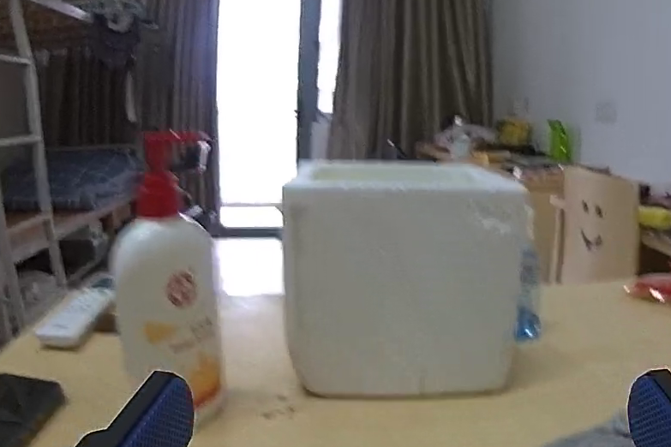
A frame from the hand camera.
> If I'm looking through this camera, how far away is the white remote?
41.1cm
> If I'm looking through this camera, how far away is the white foam box?
36.2cm
> I'd like to know the width of the white foam box.
16.6cm
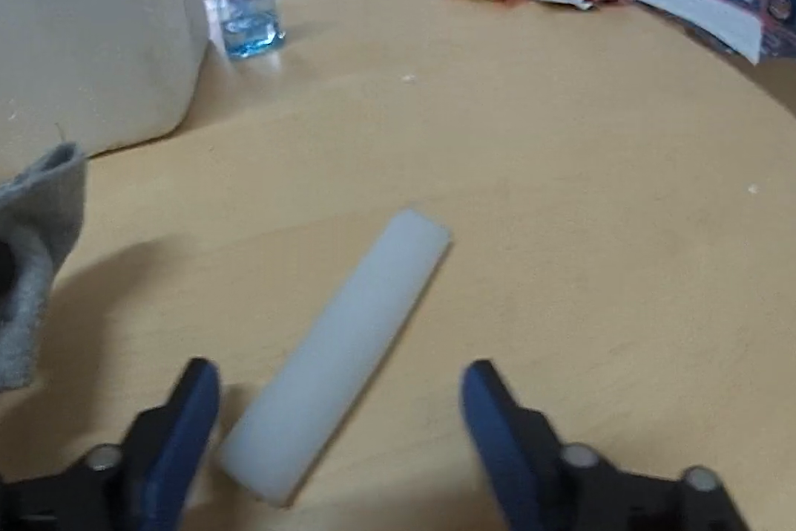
> If I'm looking through this camera, how far away is the white foam tube?
11.3cm
> I'd like to know the width of the white foam tube.
2.2cm
